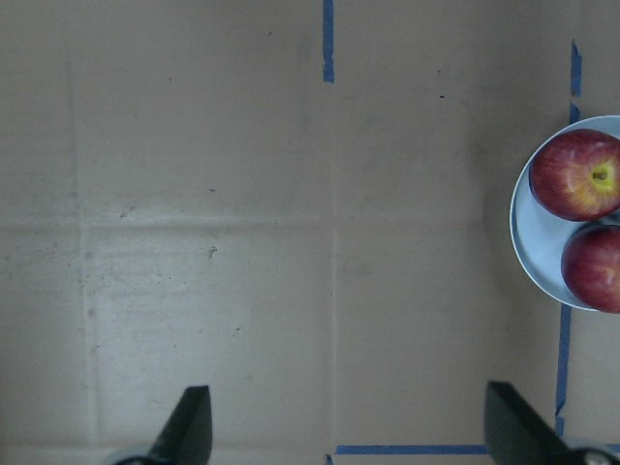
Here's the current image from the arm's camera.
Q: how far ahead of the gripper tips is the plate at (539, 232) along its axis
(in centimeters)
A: 27.2 cm
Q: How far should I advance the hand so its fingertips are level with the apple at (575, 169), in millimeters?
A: 211 mm
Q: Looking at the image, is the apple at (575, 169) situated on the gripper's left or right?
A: right
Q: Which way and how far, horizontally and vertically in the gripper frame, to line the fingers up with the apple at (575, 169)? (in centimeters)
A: right 19.7 cm and up 8.9 cm
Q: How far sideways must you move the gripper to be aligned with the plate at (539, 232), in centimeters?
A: right 20.1 cm
